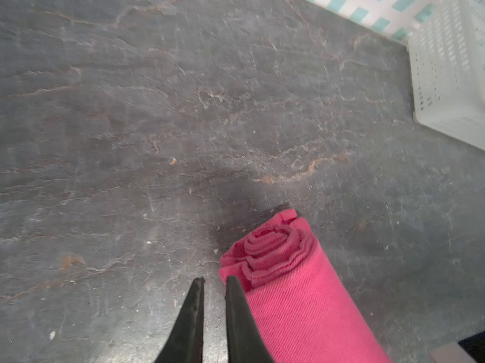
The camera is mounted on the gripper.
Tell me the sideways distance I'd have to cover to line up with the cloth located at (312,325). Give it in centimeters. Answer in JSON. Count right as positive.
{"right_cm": 7.3}
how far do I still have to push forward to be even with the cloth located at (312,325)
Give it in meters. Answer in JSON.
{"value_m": 0.027}
